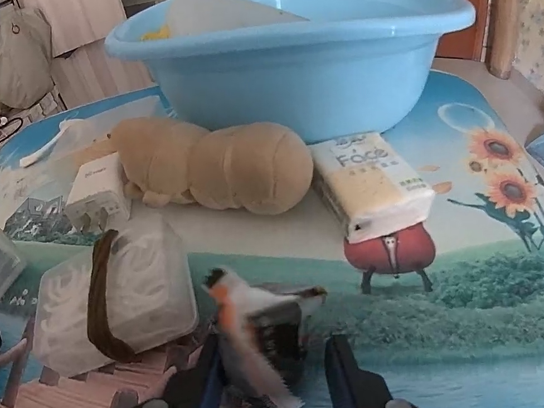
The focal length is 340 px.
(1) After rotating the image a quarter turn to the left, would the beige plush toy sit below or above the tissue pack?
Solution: below
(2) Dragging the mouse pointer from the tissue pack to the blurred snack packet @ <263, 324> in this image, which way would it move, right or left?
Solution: left
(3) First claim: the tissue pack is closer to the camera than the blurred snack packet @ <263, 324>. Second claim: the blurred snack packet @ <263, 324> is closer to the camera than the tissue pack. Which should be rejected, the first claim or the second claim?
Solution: the first claim
